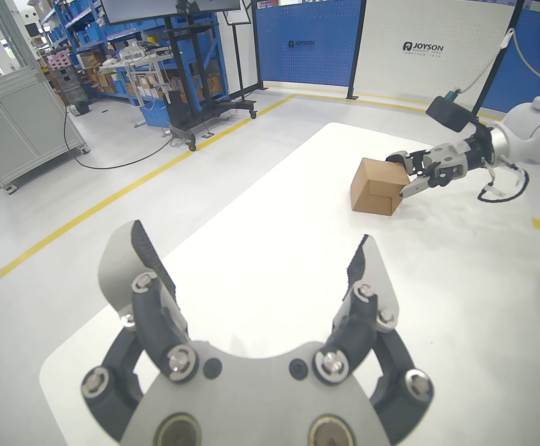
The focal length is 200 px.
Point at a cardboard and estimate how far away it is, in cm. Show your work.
Location: (377, 183)
Opposite edges: (375, 213), (383, 161)
Span in pixels = √((383 - 375)² + (213 - 161)²) = 53 px
True span ≈ 10.7 cm
Distance from the camera = focal length × true span / span in pixels = 200 × 10.7 / 53 = 40.4 cm
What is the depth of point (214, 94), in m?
2.77
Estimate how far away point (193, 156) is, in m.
1.95
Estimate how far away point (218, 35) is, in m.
2.41
